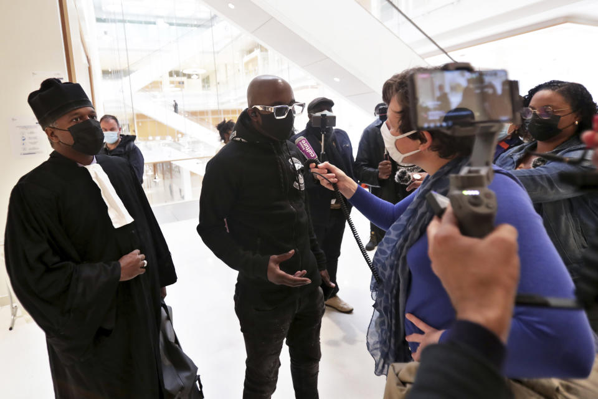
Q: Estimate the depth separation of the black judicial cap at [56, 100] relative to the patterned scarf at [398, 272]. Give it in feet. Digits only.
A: 1.4
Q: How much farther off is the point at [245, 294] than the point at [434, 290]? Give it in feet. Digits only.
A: 2.1
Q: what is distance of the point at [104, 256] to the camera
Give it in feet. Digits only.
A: 5.2
